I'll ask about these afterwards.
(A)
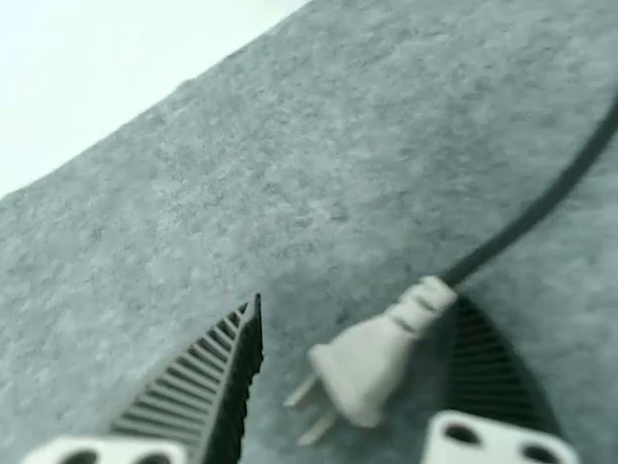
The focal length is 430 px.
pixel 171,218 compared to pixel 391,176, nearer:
Pixel 391,176
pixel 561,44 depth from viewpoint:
5.1 inches
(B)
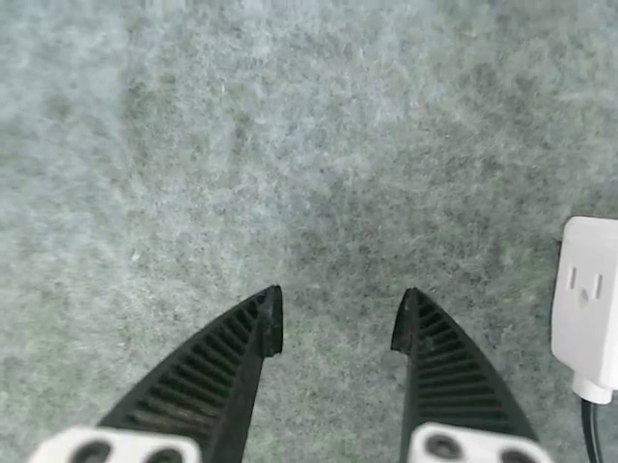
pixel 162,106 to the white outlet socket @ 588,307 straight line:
5.8 inches
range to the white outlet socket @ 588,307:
5.3 inches
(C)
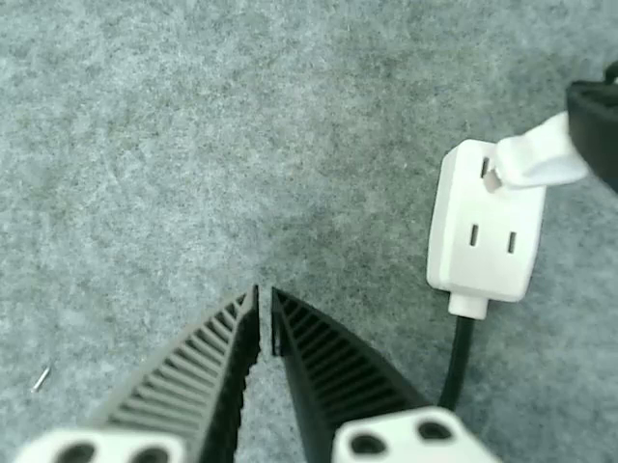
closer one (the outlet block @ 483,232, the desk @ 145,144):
The outlet block
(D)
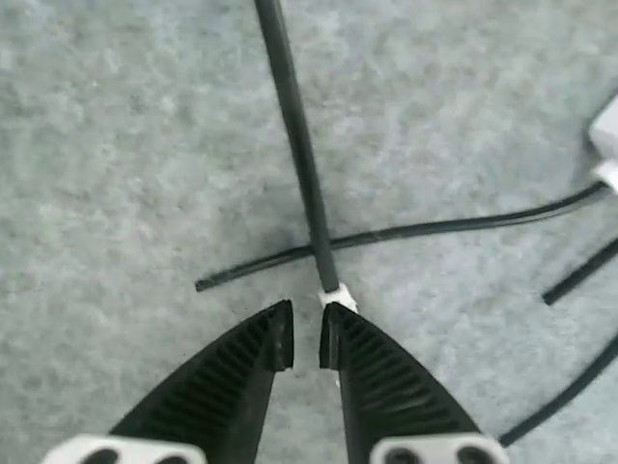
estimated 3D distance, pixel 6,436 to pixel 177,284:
3.7 inches
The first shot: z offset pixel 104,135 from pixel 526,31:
2.0 inches
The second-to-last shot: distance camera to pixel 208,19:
6.7 inches
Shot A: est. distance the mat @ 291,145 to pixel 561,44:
3.5 inches
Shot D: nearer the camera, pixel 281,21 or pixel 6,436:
Pixel 281,21
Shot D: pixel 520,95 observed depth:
5.2 inches
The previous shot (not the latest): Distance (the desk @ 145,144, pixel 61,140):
1.3 inches
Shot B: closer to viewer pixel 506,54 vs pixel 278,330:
Pixel 278,330
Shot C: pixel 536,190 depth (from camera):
5.4 inches
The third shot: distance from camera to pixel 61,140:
6.5 inches
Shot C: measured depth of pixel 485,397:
5.9 inches
